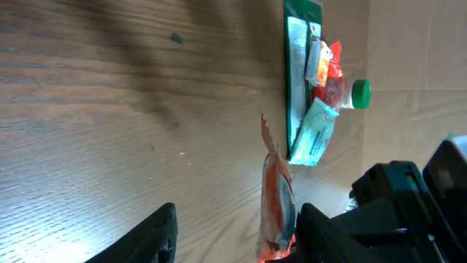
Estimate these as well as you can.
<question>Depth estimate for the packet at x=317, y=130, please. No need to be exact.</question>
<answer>45 centimetres.</answer>
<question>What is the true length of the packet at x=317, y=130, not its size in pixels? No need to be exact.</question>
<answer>12 centimetres.</answer>
